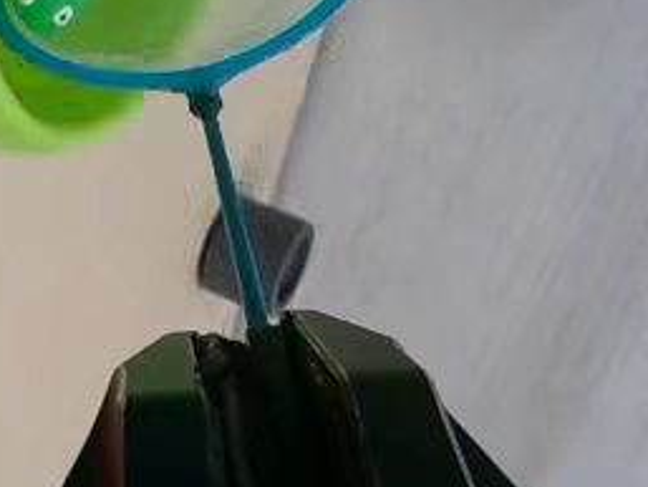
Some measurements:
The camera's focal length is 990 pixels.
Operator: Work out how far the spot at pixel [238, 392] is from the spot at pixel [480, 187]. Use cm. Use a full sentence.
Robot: The spot at pixel [480, 187] lies at a distance from the spot at pixel [238, 392] of about 60.4 centimetres.
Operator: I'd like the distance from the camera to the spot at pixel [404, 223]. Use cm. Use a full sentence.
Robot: The spot at pixel [404, 223] sits 68.6 centimetres from the camera.
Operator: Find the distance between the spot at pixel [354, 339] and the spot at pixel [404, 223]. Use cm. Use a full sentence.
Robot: The Euclidean distance from the spot at pixel [354, 339] to the spot at pixel [404, 223] measures 60.6 centimetres.
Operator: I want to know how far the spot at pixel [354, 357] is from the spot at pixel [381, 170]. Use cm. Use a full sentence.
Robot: In the real scene, the spot at pixel [354, 357] and the spot at pixel [381, 170] are separated by 60.4 centimetres, point to point.
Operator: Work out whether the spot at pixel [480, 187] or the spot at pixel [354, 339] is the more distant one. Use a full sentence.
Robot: As for the spot at pixel [480, 187] and the spot at pixel [354, 339], the farther away is the spot at pixel [480, 187].
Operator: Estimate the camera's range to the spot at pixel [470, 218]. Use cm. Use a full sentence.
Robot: The picture puts the spot at pixel [470, 218] at a depth of 67.9 centimetres.
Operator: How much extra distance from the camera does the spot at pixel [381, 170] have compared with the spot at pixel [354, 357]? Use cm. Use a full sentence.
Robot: In this image, the spot at pixel [381, 170] is behind the spot at pixel [354, 357] by roughly 60.0 centimetres.
